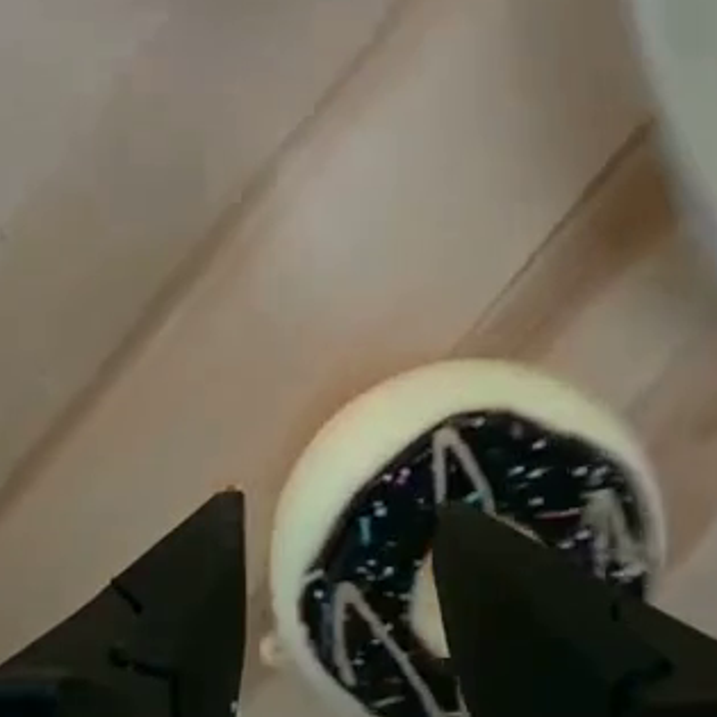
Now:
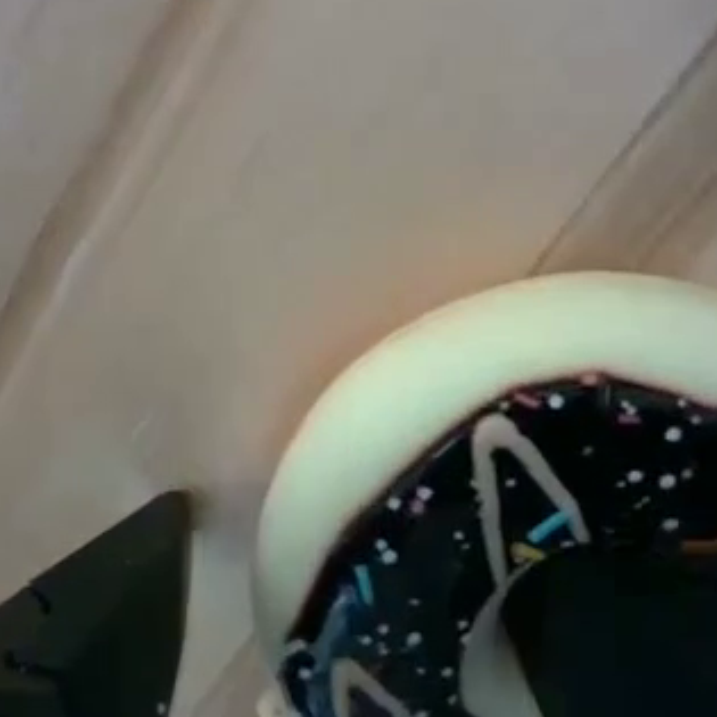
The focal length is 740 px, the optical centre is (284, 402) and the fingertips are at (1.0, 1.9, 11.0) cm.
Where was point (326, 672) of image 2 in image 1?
[332, 593]
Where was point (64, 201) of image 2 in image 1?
[169, 282]
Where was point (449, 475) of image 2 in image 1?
[420, 461]
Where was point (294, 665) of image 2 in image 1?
[311, 589]
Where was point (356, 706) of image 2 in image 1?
[348, 618]
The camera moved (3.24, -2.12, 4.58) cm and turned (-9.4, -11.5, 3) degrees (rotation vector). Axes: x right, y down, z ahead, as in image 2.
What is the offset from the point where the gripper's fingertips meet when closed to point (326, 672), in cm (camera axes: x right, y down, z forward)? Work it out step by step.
Match in image 1: (332, 593)
Lens distortion: small
Without the rotation = (332, 593) rotated by (9.4, 11.5, -3) degrees = (489, 465)
Shift in y = 465 − 672 = -207 px
Pixels from centre = 465 − 402 = 63 px
Depth = (focal length × move down − pixels from centre × move ahead) / shift = (740 × (-2.12) − 63 × 4.58) / (-207) = (-1568.8 − 288.54) / (-207) = -1857.34 / (-207) = 9.0 cm
Right of the camera = (x − centre x) × depth / focal length = (326 − 284) × 9.0 / 740 = 0.5 cm
Down from the camera = (y − centre y) × depth / focal length = (672 − 402) × 9.0 / 740 = 3.3 cm
Offset = (right, down, depth) − fingertips = (0.5, 3.3, 9.0) − (1.0, 1.9, 11.0) = (-0.5, 1.4, -2.0) cm
Is that point where the fingertips would close? yes
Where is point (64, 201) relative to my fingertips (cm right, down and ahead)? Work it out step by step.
Match in image 1: (169, 282)
Lens distortion: small
Without the rotation = (169, 282) rotated by (9.4, 11.5, -3) degrees = (308, 157)
Shift in x = 308 − 64 = 244 px
Pixels from centre = 308 − 284 = 24 px
Depth = (focal length × move right − pixels from centre × move ahead) / shift = (740 × 3.24 − 24 × 4.58) / 244 = (2397.6 − 109.92) / 244 = 2287.68 / 244 = 9.4 cm
Right of the camera = (x − centre x) × depth / focal length = (64 − 284) × 9.4 / 740 = -2.8 cm
Down from the camera = (y − centre y) × depth / focal length = (201 − 402) × 9.4 / 740 = -2.6 cm
Offset = (right, down, depth) − fingertips = (-2.8, -2.6, 9.4) − (1.0, 1.9, 11.0) = (-3.8, -4.5, -1.6) cm
Is that point where the fingertips would close? no
